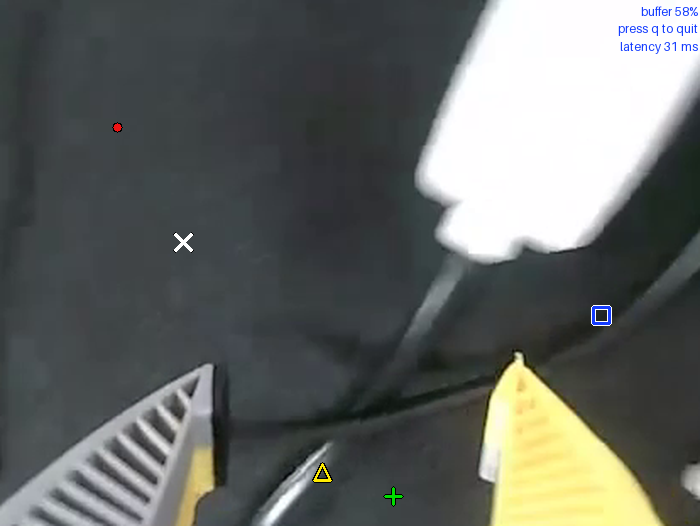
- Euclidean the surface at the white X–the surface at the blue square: 8 cm
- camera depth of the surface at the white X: 16 cm
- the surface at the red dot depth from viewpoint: 16 cm
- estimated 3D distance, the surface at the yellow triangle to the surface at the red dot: 8 cm
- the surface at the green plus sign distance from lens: 16 cm
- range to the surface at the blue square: 15 cm
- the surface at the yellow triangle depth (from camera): 16 cm
